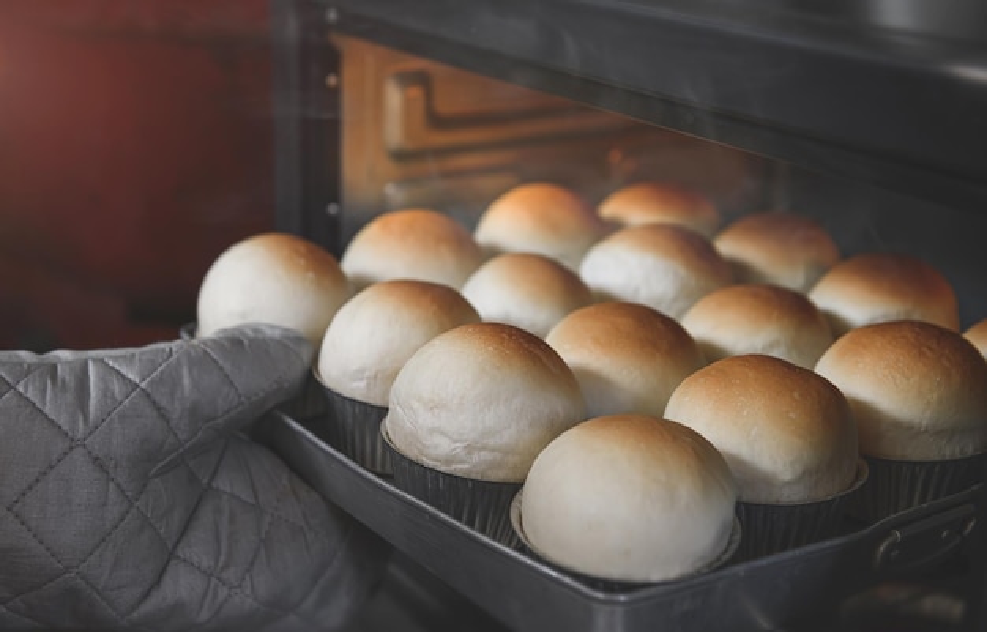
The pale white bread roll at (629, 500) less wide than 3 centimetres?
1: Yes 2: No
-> 2
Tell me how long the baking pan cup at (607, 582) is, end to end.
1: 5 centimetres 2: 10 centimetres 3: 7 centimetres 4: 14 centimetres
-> 3
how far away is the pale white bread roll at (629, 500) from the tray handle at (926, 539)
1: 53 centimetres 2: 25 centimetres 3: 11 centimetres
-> 3
